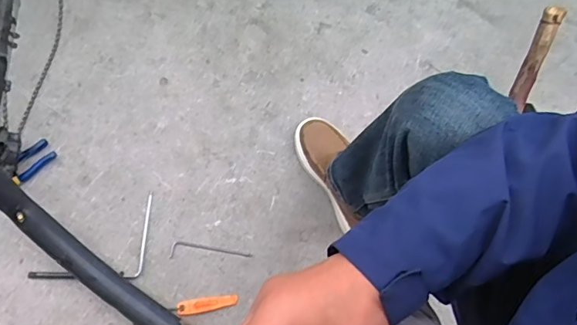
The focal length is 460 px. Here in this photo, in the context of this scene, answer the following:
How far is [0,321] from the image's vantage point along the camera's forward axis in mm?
860

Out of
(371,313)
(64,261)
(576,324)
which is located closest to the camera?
(576,324)

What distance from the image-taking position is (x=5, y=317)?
86.1 centimetres

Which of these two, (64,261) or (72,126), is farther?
(72,126)

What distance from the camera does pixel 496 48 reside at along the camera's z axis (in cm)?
107.1

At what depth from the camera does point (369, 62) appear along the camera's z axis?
1055mm

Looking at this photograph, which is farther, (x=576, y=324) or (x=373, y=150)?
(x=373, y=150)

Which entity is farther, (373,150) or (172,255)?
(172,255)

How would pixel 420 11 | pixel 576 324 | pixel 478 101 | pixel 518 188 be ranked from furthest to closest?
pixel 420 11
pixel 478 101
pixel 518 188
pixel 576 324

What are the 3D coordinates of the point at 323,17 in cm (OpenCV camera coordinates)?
(8.4, -35.0, 109.7)

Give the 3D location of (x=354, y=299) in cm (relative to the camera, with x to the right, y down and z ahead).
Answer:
(4.5, 9.4, 33.0)

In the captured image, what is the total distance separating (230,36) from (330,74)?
246 mm

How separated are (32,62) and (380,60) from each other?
2.618 ft

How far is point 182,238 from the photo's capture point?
90.8cm

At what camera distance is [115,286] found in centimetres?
81.4

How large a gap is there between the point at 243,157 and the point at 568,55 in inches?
29.88

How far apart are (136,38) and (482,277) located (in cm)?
92.5

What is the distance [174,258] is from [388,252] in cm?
63.8

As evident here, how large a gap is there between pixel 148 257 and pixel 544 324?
2.396ft

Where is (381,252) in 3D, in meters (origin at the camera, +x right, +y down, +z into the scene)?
(0.066, 0.063, 0.340)

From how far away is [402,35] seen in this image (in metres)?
1.06

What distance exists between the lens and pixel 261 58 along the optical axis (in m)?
1.05

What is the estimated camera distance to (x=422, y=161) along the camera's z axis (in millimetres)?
470
